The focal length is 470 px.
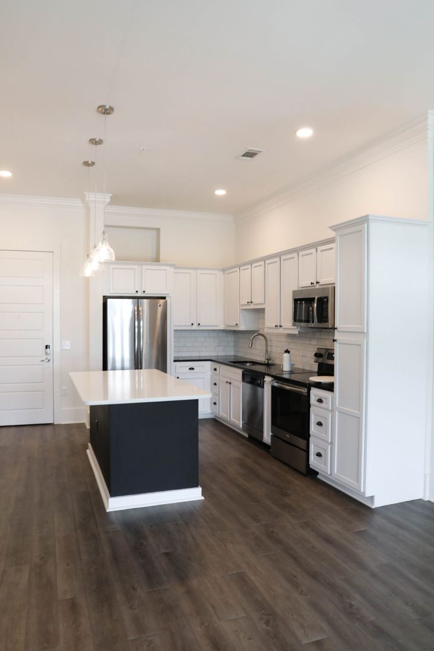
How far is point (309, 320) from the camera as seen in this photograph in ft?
15.1

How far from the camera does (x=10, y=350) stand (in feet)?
20.4

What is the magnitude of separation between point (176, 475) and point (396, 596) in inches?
71.6

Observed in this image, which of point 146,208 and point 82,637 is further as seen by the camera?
point 146,208

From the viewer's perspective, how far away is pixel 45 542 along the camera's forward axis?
3065 millimetres

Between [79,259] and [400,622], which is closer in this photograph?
[400,622]

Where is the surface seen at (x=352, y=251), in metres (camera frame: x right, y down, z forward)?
(1.07, -0.59, 3.68)

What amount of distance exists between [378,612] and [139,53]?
11.1ft

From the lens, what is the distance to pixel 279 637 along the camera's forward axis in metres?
2.13

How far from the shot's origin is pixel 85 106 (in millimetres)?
3570

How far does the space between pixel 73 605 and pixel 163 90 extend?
3.25 m

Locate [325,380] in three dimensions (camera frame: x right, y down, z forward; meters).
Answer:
(0.98, 0.50, 4.23)

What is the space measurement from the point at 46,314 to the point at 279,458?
145 inches

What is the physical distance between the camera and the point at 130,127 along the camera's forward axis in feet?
13.0

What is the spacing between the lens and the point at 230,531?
10.5 feet

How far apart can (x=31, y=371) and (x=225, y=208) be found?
11.7 feet

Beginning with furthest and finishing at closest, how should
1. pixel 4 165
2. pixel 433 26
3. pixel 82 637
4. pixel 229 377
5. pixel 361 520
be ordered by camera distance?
pixel 229 377 > pixel 4 165 > pixel 361 520 > pixel 433 26 > pixel 82 637

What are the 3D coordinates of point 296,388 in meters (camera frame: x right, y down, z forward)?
(0.76, 0.60, 4.44)

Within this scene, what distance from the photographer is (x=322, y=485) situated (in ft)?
13.5

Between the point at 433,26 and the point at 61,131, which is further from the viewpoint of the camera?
the point at 61,131

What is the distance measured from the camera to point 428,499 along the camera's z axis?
148 inches

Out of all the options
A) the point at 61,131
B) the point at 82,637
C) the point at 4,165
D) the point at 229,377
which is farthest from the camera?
the point at 229,377

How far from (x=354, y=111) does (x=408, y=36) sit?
0.94m
